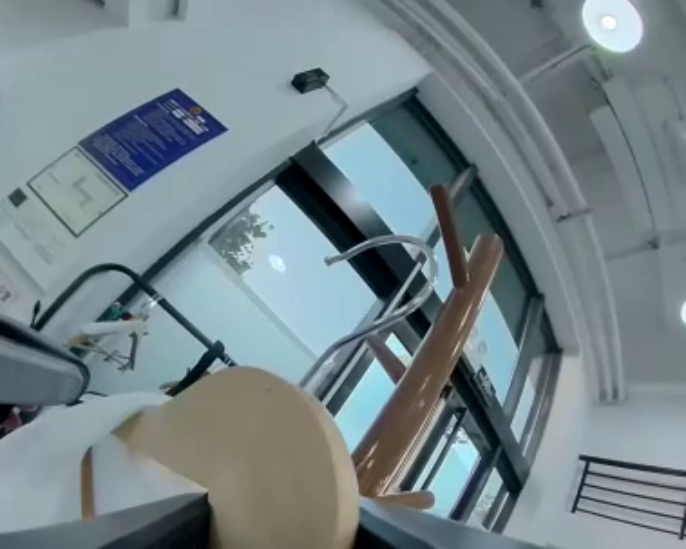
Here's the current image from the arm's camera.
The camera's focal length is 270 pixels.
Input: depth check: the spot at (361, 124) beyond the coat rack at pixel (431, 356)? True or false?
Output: True.
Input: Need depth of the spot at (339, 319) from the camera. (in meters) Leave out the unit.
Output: 1.49
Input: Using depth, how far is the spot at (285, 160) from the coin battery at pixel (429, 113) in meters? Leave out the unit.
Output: Coin battery not found.
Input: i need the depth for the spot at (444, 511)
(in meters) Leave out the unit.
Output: 1.62
